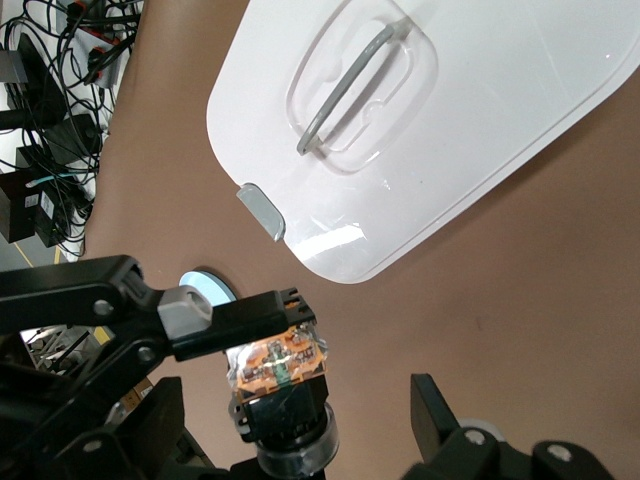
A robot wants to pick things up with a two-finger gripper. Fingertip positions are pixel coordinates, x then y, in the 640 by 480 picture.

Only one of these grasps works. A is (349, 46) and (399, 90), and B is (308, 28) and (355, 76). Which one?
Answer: A

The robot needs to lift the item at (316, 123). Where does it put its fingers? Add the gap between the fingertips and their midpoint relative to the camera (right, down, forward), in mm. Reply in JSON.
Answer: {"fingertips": [[345, 65], [358, 130]], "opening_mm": 47, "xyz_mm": [22, -105, 282]}

